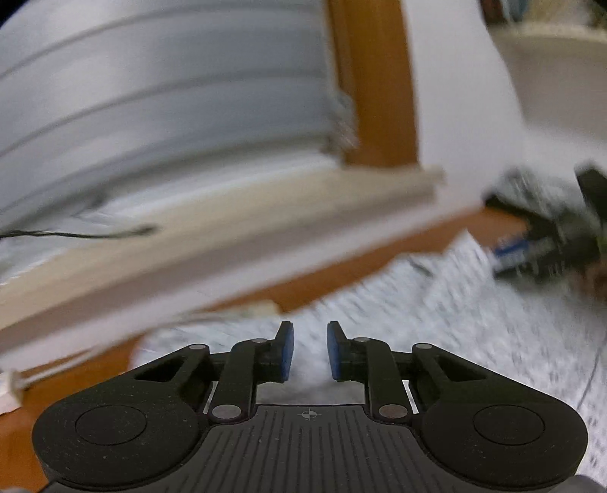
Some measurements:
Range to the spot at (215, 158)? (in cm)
36
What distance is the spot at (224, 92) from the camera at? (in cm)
32
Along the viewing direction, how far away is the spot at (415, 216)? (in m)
0.47
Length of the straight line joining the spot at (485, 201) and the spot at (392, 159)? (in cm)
35
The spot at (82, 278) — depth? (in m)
0.21
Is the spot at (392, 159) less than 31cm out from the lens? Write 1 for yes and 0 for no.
0
